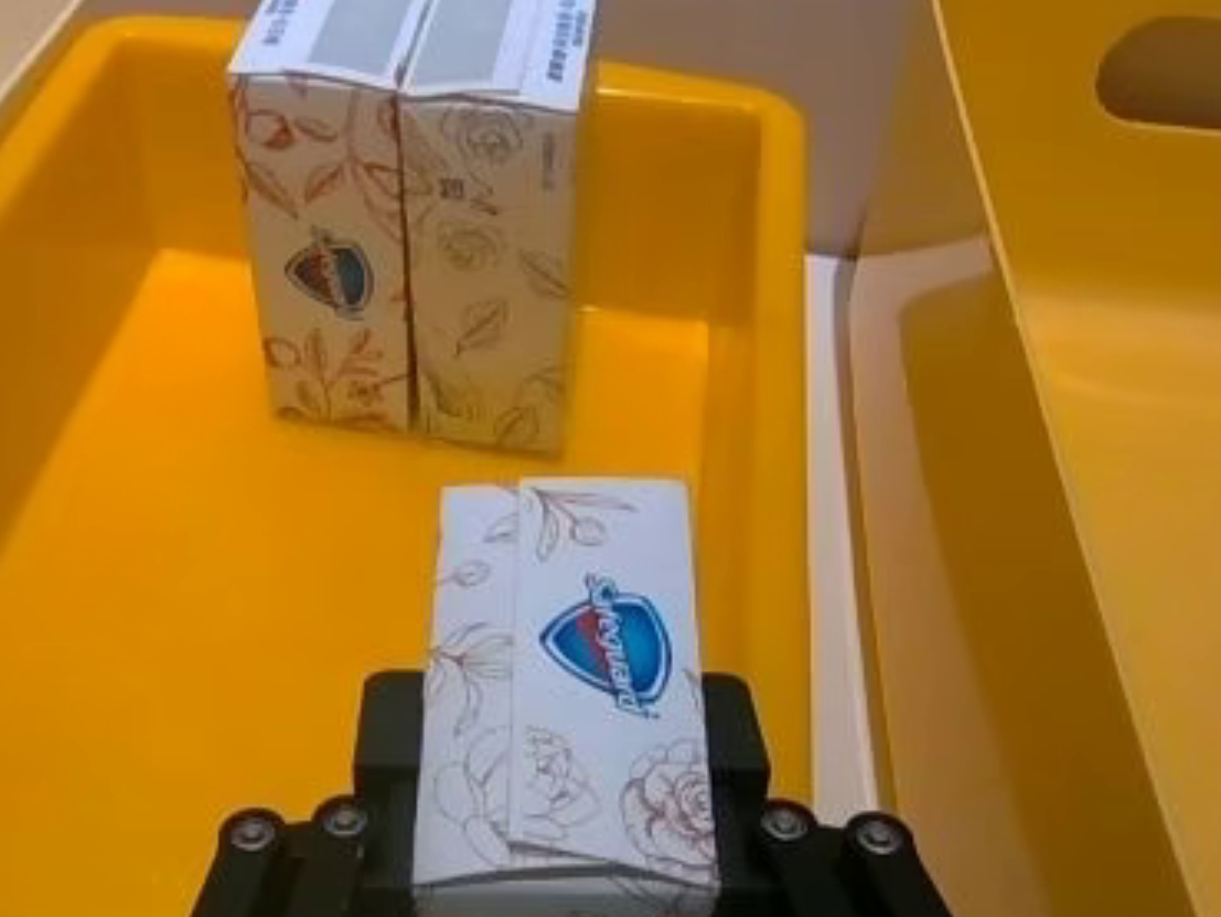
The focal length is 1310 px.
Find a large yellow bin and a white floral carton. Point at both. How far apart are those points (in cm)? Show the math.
Large yellow bin: at (1192, 296), depth ≈ 36.5 cm
White floral carton: at (560, 855), depth ≈ 14.6 cm
Offset across the image ≈ 21.3 cm
Depth offset = 36.5 − 14.6 = 21.9 cm
Total distance = √(offset across the image² + depth offset²) = √(21.3² + 21.9²) = 30.5 cm
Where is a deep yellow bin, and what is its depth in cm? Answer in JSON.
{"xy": [41, 607], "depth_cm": 28.8}
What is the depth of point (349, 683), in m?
0.278
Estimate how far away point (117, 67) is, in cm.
32.3
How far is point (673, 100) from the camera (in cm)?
31.4
